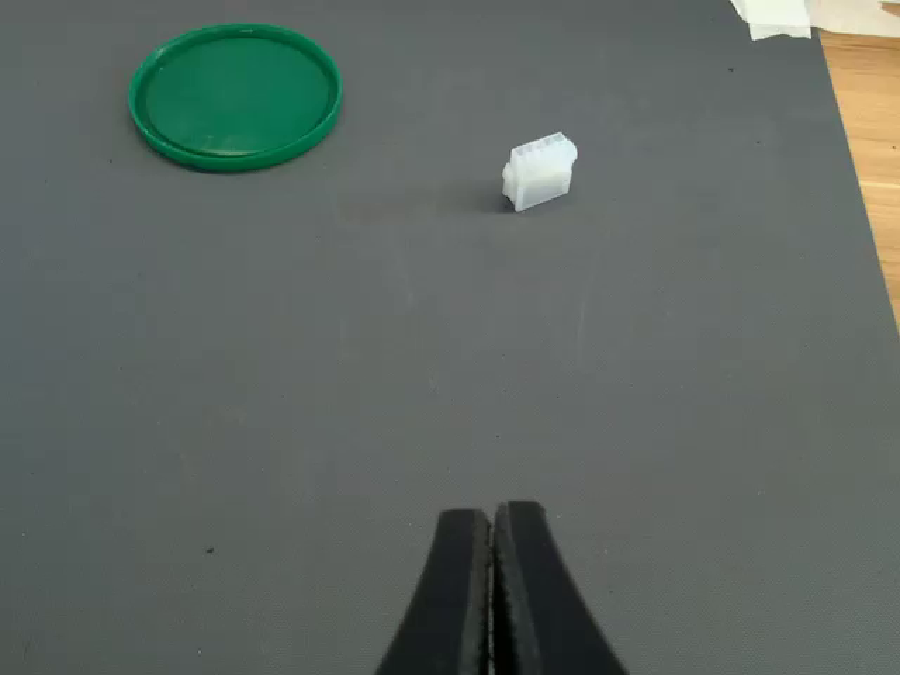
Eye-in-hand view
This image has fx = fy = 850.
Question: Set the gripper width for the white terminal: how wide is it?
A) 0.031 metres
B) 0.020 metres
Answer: A

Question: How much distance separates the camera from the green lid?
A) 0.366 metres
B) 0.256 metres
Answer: A

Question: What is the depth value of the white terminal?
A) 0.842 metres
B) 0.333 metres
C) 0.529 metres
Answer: B

